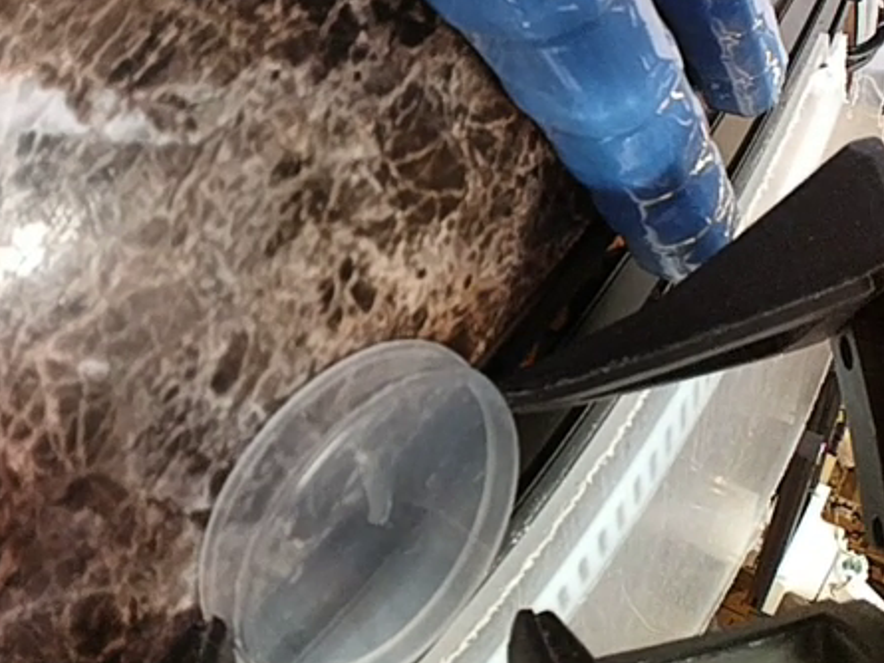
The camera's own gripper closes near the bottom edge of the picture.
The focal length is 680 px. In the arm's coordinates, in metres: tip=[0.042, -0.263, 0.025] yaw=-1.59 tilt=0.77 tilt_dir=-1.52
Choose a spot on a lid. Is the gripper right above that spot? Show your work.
Lid: pixel (360, 517)
Spot straight below the gripper: (313, 600)
Offset right in the picture ≈ 0.012 m
Offset up in the picture ≈ 0.011 m
Picture right, in the arm's axes = (cos(yaw), sin(yaw)) = (cos(-1.59), sin(-1.59)) = (-0.019, -1.000)
Picture up, in the arm's axes = (-sin(yaw), cos(yaw)) = (1.000, -0.019)
Move = offset right × picture right + offset up × picture up = 0.012 × (-0.019, -1.000) + 0.011 × (1.000, -0.019) = (0.011, -0.012) m
Target = tip + move = (0.042, -0.263) + (0.011, -0.012) = (0.053, -0.275) m
Length of the move = √(0.011² + (-0.012)²) = 0.016 m
Lined up (within 0.02 m)? 0.016 < 0.02, so yes
